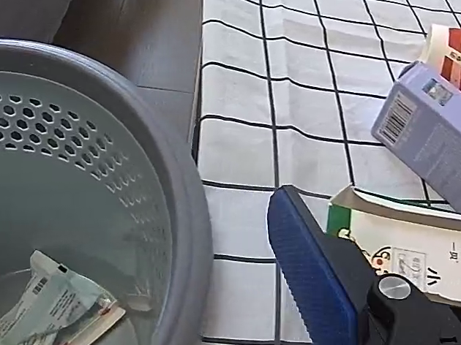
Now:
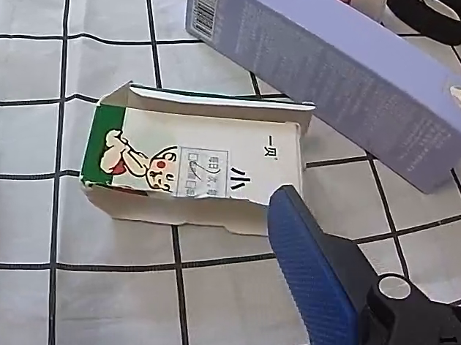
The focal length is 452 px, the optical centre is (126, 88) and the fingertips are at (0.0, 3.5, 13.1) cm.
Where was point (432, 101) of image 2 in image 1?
out of view
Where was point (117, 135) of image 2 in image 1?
[347, 234]
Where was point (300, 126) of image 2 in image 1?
out of view
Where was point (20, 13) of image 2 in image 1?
[230, 95]
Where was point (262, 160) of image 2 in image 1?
[448, 262]
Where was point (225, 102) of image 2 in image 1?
[424, 211]
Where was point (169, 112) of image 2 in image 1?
[384, 216]
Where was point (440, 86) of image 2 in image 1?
out of view
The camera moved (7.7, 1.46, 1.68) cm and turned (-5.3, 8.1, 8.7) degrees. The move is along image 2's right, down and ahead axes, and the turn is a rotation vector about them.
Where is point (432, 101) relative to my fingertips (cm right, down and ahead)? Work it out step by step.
In image 1: out of view, so can't triangulate
Depth by eye ≈ 14.8 cm
Right of the camera ≈ 12.0 cm
Down from the camera ≈ 0.5 cm
From the fingertips = (right, down, depth) - fingertips = (12.0, 0.5, 14.8) - (0.0, 3.5, 13.1) = (12.0, -3.0, 1.7) cm
Between the fingers? no
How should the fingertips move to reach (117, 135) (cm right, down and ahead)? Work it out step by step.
In image 1: (347, 234)
Lens distortion: too large to triangulate
Depth by eye ≈ 16.3 cm
Right of the camera = (x - centre x) · depth / focal length = (117 - 126) · 16.3 / 452 = -0.3 cm
Down from the camera = (y - centre y) · depth / focal length = (135 - 88) · 16.3 / 452 = 1.7 cm
From the fingertips = (right, down, depth) - fingertips = (-0.3, 1.7, 16.3) - (0.0, 3.5, 13.1) = (-0.3, -1.8, 3.2) cm
Between the fingers? no
